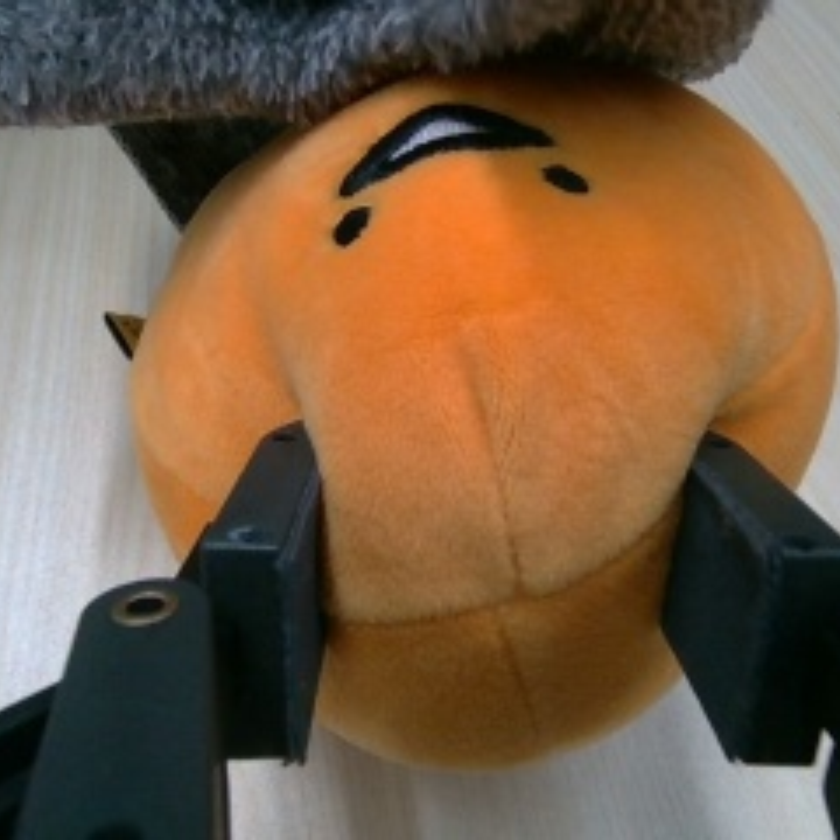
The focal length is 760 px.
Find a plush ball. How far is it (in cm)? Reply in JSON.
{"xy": [481, 299], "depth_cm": 7.6}
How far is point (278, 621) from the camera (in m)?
0.068
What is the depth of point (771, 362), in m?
0.094
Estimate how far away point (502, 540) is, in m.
0.076
